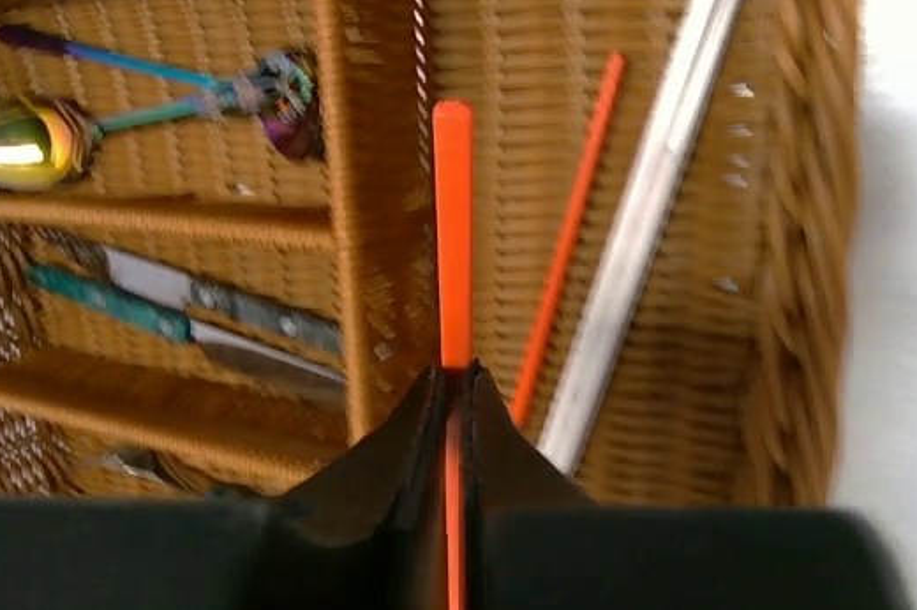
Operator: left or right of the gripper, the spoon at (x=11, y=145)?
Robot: left
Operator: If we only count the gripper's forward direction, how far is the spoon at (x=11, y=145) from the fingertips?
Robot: 16.0 cm
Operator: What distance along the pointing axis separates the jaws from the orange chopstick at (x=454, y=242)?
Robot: 0.8 cm
